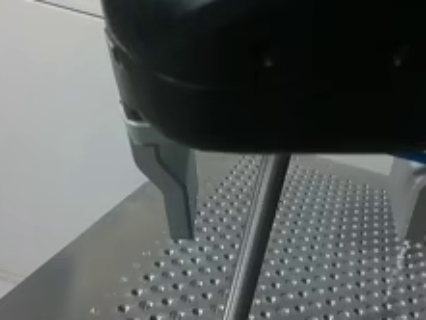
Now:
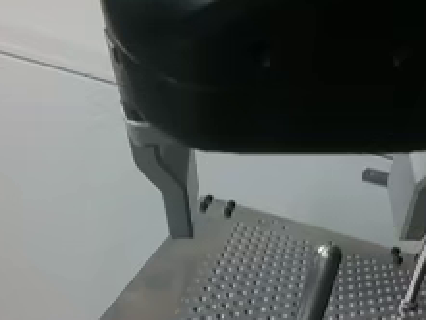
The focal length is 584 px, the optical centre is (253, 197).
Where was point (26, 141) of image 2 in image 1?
[42, 92]
